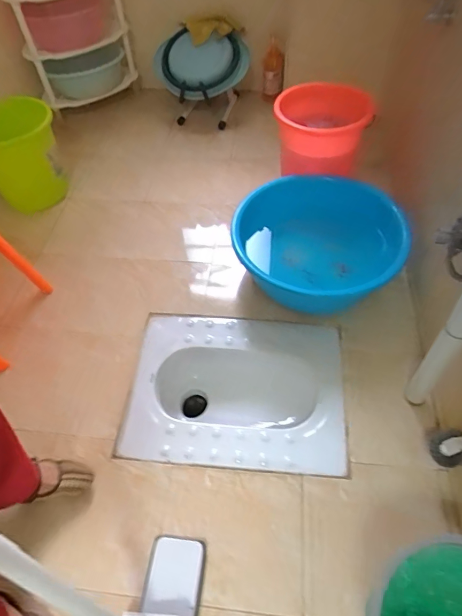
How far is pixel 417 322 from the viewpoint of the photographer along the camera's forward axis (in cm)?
110.3

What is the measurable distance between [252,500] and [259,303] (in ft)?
1.79

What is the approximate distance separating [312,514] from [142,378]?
52.8 cm

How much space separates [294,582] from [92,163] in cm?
185.7

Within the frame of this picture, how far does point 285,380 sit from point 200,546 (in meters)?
0.45

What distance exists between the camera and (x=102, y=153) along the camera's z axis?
6.241 feet

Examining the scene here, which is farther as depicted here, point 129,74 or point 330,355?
point 129,74

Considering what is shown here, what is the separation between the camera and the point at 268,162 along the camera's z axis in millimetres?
1624

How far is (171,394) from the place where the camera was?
3.912 ft

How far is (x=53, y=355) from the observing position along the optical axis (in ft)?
3.74

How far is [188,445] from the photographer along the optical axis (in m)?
0.96

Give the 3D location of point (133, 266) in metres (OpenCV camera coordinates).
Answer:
(-0.313, -0.135, 1.292)

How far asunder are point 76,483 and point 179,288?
61.3 cm

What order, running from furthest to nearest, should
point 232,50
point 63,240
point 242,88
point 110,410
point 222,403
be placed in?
point 242,88, point 232,50, point 63,240, point 222,403, point 110,410

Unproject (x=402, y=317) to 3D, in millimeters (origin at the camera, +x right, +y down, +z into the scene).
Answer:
(484, 28, 1127)

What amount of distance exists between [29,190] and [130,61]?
803 mm

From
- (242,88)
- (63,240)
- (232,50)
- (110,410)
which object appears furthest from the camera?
(242,88)

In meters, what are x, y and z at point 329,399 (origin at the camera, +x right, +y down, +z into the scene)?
(0.253, 0.235, 1.027)

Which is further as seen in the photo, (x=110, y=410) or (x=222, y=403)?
(x=222, y=403)

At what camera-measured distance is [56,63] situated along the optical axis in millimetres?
1748

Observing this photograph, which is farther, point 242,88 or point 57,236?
point 242,88

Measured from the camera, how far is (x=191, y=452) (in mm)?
951

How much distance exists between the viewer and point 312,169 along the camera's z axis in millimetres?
1341
